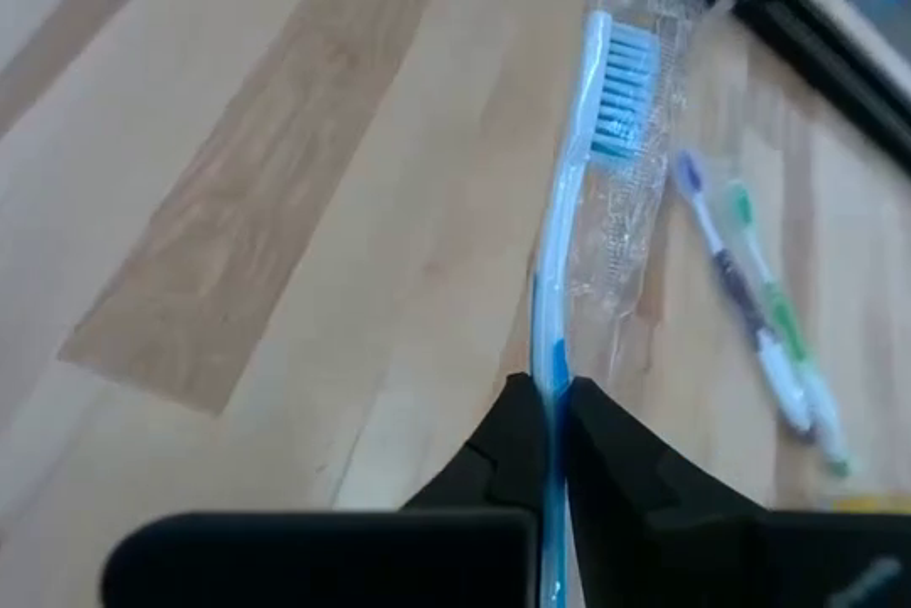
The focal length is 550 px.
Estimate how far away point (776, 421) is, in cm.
30.5
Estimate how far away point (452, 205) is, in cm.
23.8
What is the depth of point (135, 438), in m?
0.16
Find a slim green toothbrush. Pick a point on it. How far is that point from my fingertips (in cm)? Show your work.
Where the fingertips would meet: pixel (552, 400), depth ≈ 10.9 cm
Slim green toothbrush: pixel (778, 306), depth ≈ 32.6 cm
Ahead = object depth - fingertip depth = 32.6 - 10.9 = 21.7 cm
Right of the fingertips ≈ 15.6 cm
Down from the fingertips ≈ -1.9 cm
Straight-line distance = sqrt(ahead^2 + right^2 + down^2) = sqrt(21.7^2 + 15.6^2 + (-1.9)^2) = 26.8 cm
